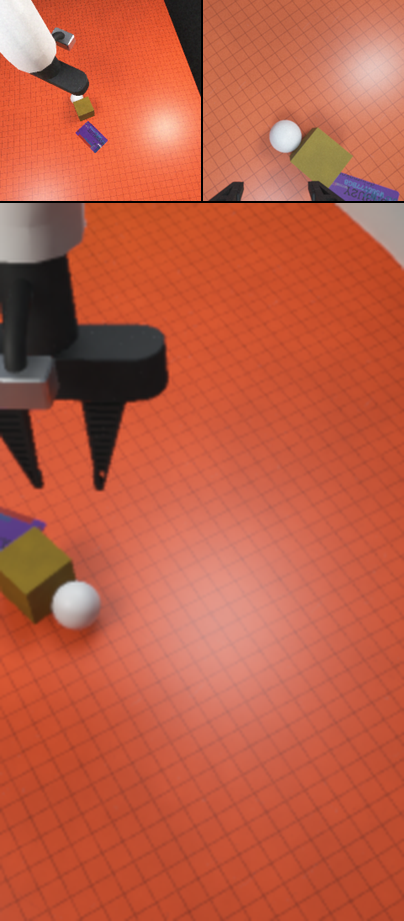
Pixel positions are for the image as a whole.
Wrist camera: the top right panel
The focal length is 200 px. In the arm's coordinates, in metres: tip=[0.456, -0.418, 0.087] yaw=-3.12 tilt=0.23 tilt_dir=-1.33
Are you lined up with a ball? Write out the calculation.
Ball: pixel (285, 136)
Going straight down, the gripper lands at: (281, 155)
Gap right in the image: about 0.007 m
Gap up in the image: about 0.027 m
Image right, in the arm's axes = (cos(yaw), sin(yaw)) = (cos(-3.12), sin(-3.12)) = (-1.000, -0.022)
Image up, in the arm's axes = (-sin(yaw), cos(yaw)) = (0.022, -1.000)
Move = gap right * image right + gap up * image up = 0.007 * (-1.000, -0.022) + 0.027 * (0.022, -1.000) = (-0.006, -0.027) m
New position = tip + move = (0.456, -0.418) + (-0.006, -0.027) = (0.450, -0.445) m
Length of the move = sqrt((-0.006)^2 + (-0.027)^2) = 0.028 m
Lined up (within 0.02 m)? 0.028 >= 0.02, so no
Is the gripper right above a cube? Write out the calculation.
Cube: pixel (320, 157)
Going straight down, the gripper lands at: (281, 155)
Gap right in the image: about 0.044 m
Gap up in the image: about 0.003 m
Image right, in the arm's axes = (cos(yaw), sin(yaw)) = (cos(-3.12), sin(-3.12)) = (-1.000, -0.022)
Image up, in the arm's axes = (-sin(yaw), cos(yaw)) = (0.022, -1.000)
Move = gap right * image right + gap up * image up = 0.044 * (-1.000, -0.022) + 0.003 * (0.022, -1.000) = (-0.044, -0.004) m
New position = tip + move = (0.456, -0.418) + (-0.044, -0.004) = (0.412, -0.422) m
Length of the move = sqrt((-0.044)^2 + (-0.004)^2) = 0.044 m
Lined up (within 0.02 m)? 0.044 >= 0.02, so no
